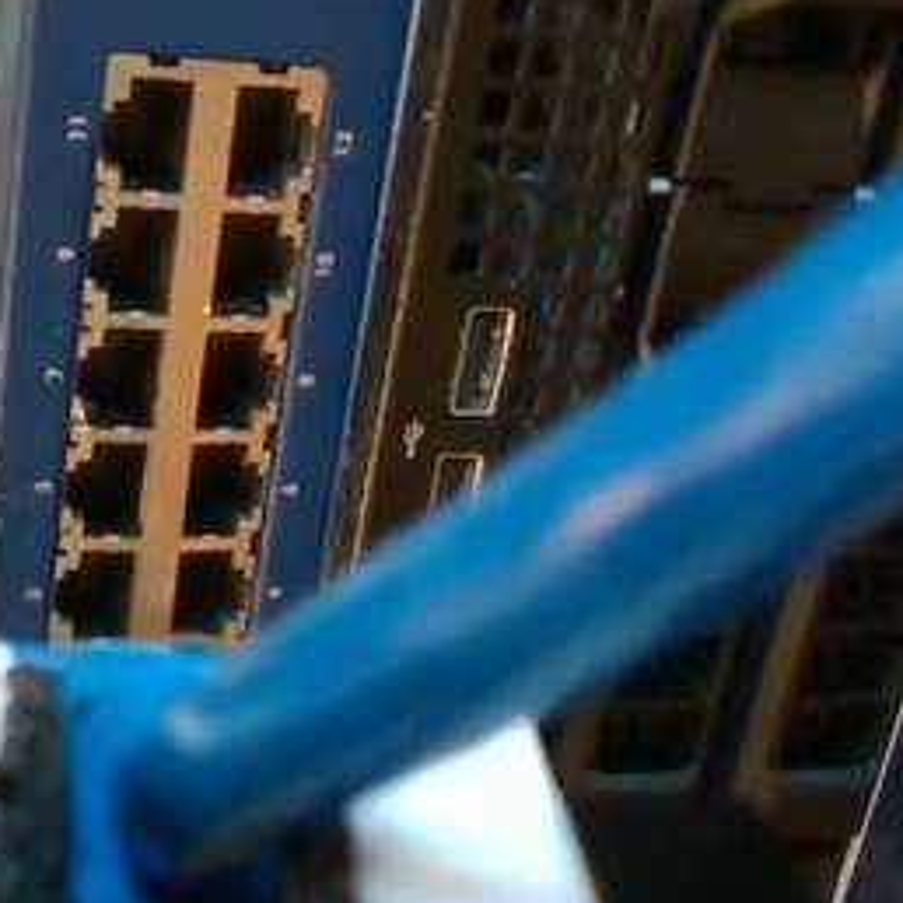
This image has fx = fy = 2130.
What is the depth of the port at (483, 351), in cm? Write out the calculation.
Physical size ≈ 1.4 cm
Endpoints: (470, 415), (494, 305)
Apparent size = √((494 − 470)² + (415 − 305)²) = 113 px
Distance from the camera = focal length × physical size ÷ apparent size = 2130 × 1.4 ÷ 113 = 26.4 cm
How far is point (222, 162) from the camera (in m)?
0.248
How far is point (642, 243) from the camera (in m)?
0.258
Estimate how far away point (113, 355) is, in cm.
25.6
